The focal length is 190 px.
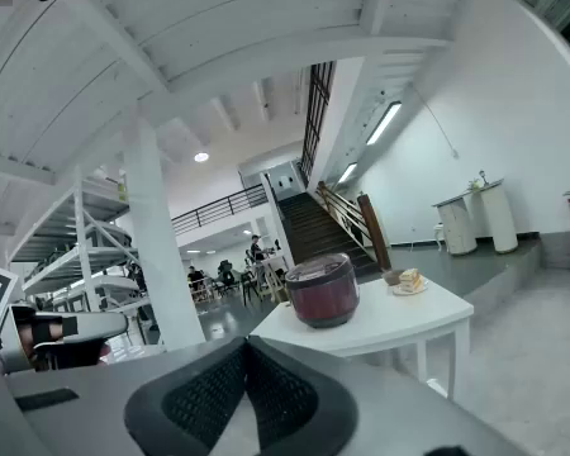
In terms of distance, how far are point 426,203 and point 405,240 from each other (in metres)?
1.223

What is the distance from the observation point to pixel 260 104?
21.184ft

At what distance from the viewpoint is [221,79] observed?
139.7cm

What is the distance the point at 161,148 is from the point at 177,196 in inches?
83.49

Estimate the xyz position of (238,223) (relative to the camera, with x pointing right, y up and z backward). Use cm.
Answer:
(-174.1, 18.2, -708.8)

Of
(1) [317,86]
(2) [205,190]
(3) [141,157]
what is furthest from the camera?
(2) [205,190]

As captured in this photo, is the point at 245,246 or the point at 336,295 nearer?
the point at 336,295

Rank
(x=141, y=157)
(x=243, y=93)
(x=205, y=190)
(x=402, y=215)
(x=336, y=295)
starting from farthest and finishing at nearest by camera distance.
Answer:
(x=205, y=190) > (x=243, y=93) > (x=402, y=215) > (x=141, y=157) > (x=336, y=295)

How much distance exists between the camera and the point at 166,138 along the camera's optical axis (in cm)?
590.8

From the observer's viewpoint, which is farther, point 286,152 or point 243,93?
point 286,152

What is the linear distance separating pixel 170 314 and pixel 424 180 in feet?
13.681

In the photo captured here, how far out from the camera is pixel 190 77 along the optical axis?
4.477 feet

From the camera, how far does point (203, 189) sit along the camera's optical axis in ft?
24.581

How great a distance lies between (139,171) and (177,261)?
81.9 centimetres

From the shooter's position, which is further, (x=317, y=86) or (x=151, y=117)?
(x=317, y=86)

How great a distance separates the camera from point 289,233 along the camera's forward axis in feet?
10.364

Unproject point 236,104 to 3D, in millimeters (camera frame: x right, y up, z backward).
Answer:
(-1609, 4511, -6179)

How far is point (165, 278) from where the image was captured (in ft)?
3.888

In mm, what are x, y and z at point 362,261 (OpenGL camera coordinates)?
(1419, -587, -3389)

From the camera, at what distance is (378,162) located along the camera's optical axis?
435.9cm

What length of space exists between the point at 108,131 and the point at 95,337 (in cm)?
230.6

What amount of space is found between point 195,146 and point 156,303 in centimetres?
773.1

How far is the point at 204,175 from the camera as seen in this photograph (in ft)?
24.696
